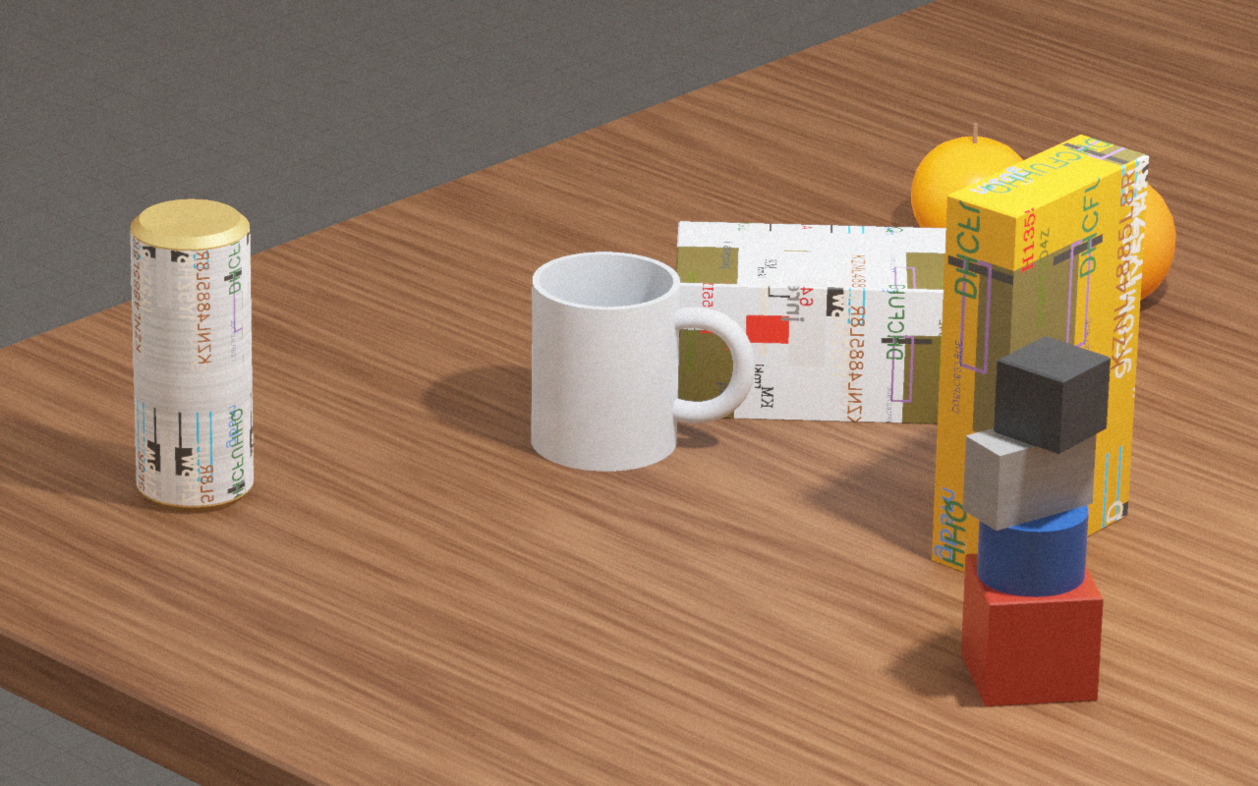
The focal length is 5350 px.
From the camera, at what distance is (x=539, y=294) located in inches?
96.38

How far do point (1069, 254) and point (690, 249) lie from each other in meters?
0.258

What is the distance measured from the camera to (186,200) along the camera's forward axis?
94.53 inches

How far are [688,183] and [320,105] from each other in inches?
84.89

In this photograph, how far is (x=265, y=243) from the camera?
4.615 m

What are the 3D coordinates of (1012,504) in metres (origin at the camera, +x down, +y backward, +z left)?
(0.046, -2.227, -0.160)

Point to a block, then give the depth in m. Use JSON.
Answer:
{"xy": [1052, 394], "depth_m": 2.207}

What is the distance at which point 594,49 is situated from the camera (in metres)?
5.063

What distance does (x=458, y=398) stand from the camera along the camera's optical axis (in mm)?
2535

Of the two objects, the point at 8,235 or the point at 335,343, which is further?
the point at 8,235

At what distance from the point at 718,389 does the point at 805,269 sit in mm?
69

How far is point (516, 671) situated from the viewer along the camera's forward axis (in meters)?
2.277

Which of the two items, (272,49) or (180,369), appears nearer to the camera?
(180,369)

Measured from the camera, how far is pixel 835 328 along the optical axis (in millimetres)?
2497

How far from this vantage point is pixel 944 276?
2.325 m

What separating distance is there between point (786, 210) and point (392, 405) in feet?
1.038

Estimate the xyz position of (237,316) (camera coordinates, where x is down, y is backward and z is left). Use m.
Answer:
(-0.034, -2.385, 0.175)

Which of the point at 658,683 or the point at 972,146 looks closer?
the point at 658,683
